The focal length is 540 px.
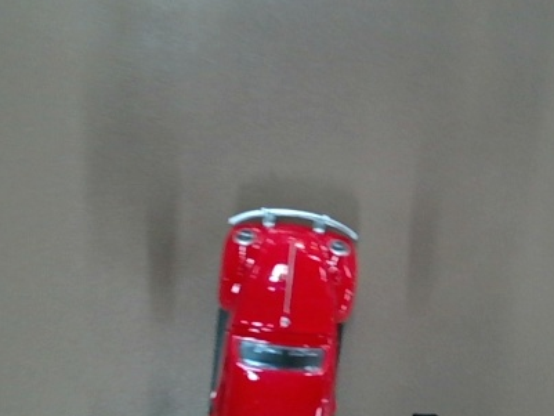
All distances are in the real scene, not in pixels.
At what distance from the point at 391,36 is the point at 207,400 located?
0.145m

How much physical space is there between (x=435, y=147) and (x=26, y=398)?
17.4 cm

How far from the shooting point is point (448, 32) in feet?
0.603

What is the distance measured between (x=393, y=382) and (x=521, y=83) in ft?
0.384

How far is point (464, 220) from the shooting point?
7.50 inches

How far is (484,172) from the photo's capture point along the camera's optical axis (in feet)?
0.620

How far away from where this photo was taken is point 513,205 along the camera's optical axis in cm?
19.0

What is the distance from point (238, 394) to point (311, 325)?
31 millimetres

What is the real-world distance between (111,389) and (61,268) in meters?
0.048

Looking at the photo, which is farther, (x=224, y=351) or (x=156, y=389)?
(x=156, y=389)

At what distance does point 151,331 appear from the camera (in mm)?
193

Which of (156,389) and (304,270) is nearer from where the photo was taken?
(304,270)

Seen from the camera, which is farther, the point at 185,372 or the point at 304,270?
the point at 185,372

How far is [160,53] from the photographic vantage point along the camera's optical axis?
18.3cm

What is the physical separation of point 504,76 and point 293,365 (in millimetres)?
122

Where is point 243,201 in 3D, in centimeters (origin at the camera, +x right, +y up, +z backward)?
(-1.2, 0.2, -18.9)

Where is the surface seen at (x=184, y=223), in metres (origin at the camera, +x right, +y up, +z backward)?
(-0.032, -0.005, -0.189)

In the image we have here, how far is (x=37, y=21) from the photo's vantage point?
0.181 meters

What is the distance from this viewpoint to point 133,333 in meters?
0.193

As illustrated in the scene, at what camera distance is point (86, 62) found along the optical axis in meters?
0.183

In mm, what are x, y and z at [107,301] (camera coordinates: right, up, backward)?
(-61, -34, -192)
